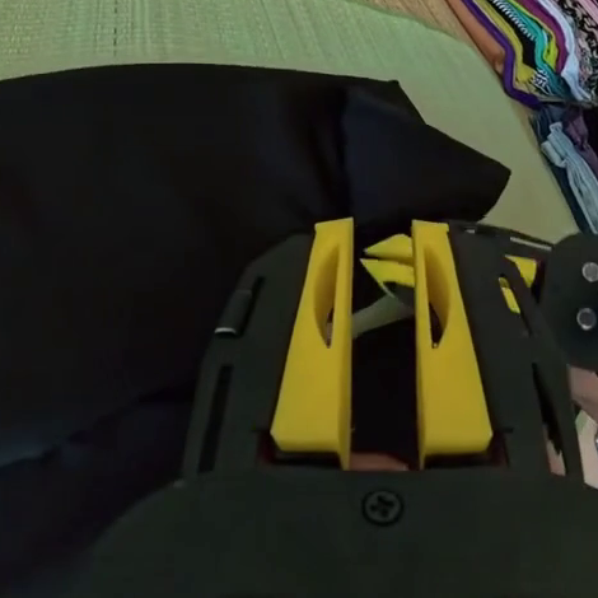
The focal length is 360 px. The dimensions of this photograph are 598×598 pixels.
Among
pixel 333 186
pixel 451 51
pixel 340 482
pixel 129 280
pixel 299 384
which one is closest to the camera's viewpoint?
pixel 340 482

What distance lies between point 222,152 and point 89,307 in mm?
170

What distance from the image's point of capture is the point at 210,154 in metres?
0.296

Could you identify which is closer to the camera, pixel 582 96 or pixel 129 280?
pixel 129 280

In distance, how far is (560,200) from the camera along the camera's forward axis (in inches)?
25.69

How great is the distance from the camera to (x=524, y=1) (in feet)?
1.795

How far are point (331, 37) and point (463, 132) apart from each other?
275 mm

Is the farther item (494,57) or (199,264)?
(494,57)

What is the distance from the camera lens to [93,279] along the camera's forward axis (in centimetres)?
23.5

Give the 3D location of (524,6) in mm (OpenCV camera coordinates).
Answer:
(519, -708, 552)

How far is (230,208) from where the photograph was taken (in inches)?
11.58

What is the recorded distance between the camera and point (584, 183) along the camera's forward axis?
61.8 cm

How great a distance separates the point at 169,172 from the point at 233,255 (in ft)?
0.284

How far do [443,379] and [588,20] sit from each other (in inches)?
38.79

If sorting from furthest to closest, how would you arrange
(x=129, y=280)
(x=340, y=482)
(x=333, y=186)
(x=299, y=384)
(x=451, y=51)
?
(x=451, y=51) > (x=333, y=186) > (x=129, y=280) > (x=299, y=384) > (x=340, y=482)

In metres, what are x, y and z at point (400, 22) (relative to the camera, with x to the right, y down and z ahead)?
(0.170, -0.525, 0.527)

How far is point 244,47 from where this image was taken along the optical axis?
1.132 feet

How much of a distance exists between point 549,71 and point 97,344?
997mm

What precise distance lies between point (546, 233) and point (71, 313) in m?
0.719

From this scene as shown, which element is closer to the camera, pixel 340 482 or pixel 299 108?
pixel 340 482

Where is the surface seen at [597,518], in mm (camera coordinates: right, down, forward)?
(46, 40, 40)

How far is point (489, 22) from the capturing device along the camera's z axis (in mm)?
631

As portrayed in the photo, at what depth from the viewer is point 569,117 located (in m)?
0.600
